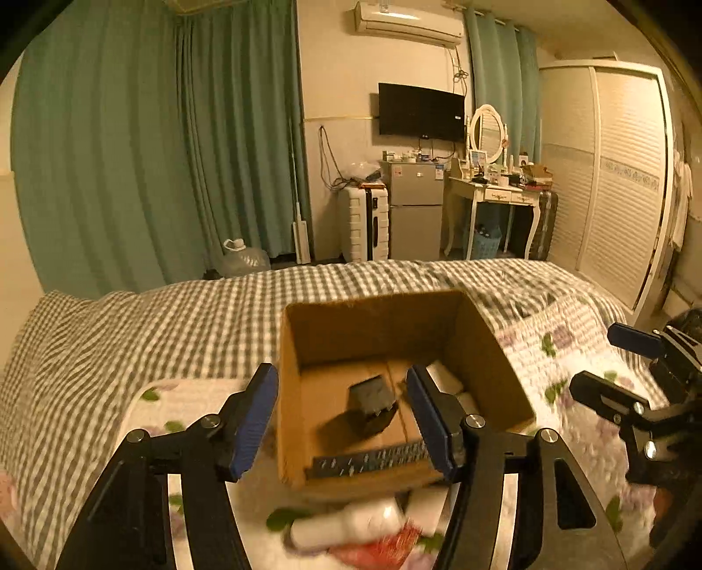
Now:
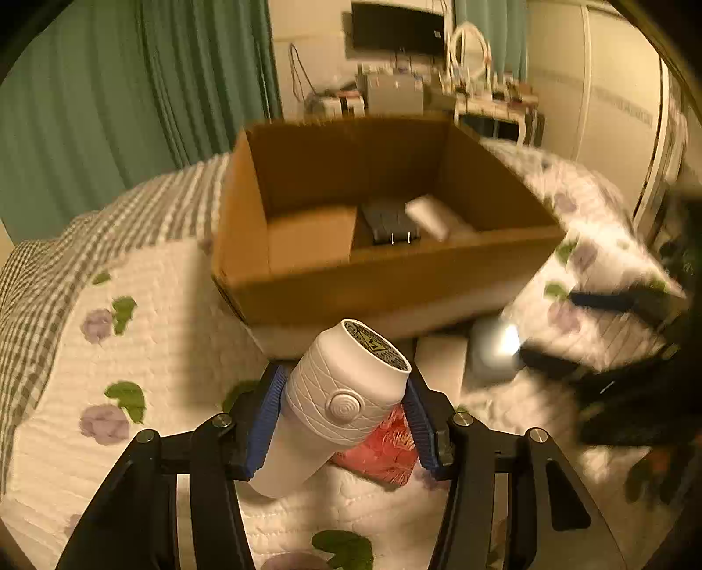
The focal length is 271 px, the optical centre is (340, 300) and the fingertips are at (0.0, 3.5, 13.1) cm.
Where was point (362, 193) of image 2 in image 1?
[381, 355]
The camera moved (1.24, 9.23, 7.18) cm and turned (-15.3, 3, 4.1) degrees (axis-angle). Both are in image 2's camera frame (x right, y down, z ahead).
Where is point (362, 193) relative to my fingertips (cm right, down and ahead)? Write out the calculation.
In image 1: (381, 355)
Lens distortion: too large to triangulate
Estimated depth ≈ 28.9 cm
Right of the camera ≈ 2.6 cm
Down from the camera ≈ -12.1 cm
Offset = (right, down, depth) - fingertips = (2.6, -12.1, 28.9) - (0.0, 3.5, 13.1) = (2.6, -15.6, 15.8) cm
Between the fingers? no
